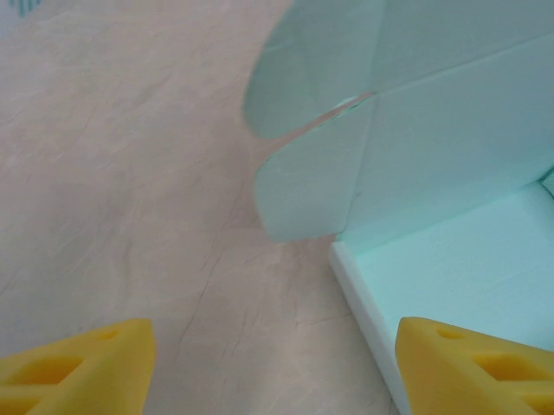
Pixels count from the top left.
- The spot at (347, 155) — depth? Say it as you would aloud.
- Eleven centimetres
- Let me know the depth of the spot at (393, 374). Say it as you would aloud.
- Seventeen centimetres
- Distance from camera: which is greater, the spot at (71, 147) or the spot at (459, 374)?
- The spot at (71, 147)
